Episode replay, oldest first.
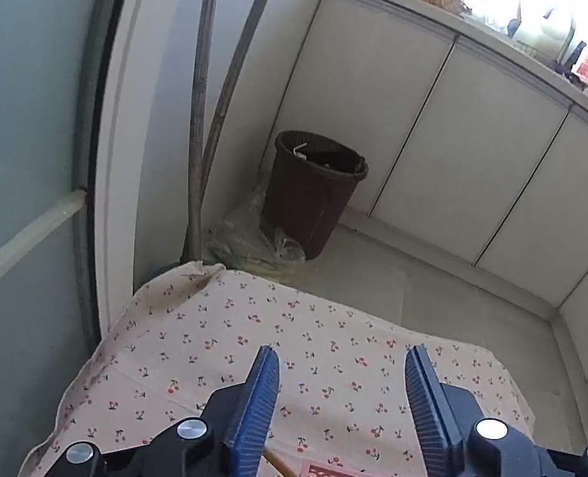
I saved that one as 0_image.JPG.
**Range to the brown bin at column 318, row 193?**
94.0 centimeters

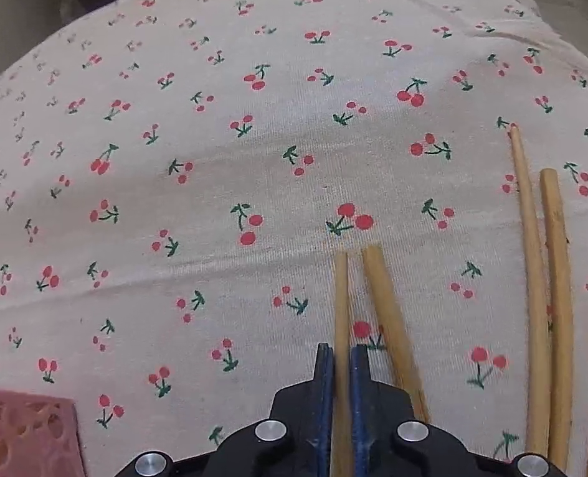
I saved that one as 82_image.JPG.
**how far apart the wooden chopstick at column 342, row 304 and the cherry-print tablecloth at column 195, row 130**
10.4 centimeters

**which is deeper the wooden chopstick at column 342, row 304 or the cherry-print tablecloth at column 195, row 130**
the cherry-print tablecloth

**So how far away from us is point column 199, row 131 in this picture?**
17.0 centimeters

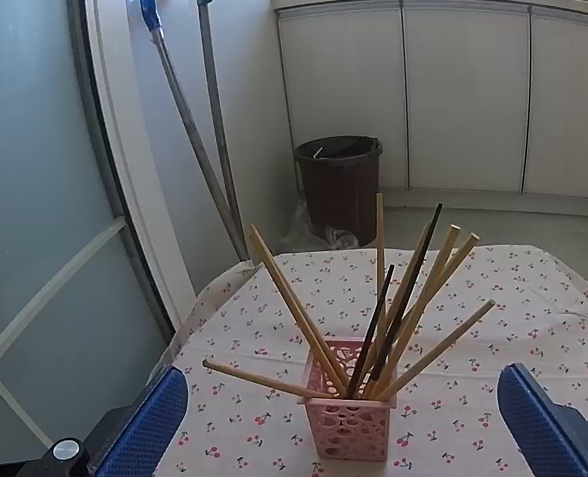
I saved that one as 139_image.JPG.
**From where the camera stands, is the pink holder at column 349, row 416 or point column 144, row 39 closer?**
the pink holder at column 349, row 416

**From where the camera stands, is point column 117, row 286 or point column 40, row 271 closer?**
point column 40, row 271

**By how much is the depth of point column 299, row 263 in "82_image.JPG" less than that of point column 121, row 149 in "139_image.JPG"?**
28.2 centimeters

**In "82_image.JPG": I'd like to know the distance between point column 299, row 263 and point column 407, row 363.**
5.4 centimeters

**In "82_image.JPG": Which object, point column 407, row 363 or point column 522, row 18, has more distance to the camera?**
point column 522, row 18

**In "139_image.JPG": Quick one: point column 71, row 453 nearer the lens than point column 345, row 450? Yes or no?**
yes

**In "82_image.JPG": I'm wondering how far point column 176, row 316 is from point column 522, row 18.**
24.6 centimeters

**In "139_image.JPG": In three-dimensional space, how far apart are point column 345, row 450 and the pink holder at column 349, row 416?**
6.0 centimeters

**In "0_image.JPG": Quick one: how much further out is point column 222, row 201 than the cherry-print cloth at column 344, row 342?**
52.4 centimeters

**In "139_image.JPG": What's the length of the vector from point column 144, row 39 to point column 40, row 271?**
44.0 centimeters

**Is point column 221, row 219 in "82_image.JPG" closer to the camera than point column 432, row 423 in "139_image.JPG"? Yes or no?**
yes

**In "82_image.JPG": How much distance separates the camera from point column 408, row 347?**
12.4 centimeters

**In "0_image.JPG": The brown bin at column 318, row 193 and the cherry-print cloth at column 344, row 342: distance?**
50.7 centimeters

